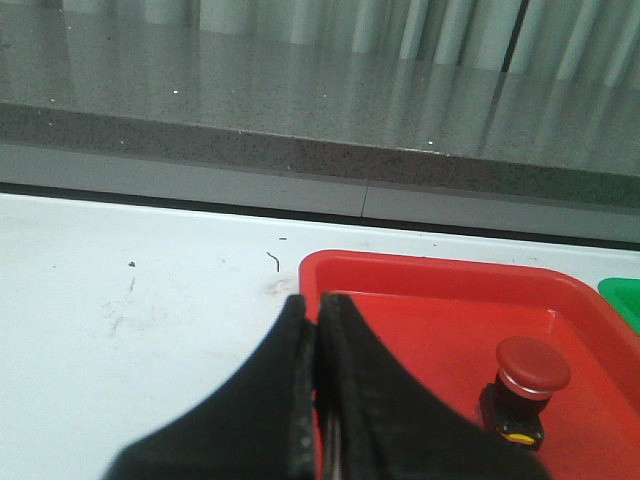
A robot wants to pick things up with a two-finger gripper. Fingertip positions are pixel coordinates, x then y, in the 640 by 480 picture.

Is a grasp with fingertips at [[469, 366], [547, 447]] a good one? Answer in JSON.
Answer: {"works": true}

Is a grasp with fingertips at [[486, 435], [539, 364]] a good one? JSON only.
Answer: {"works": true}

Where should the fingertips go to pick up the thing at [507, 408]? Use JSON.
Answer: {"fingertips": [[465, 373], [572, 429]]}

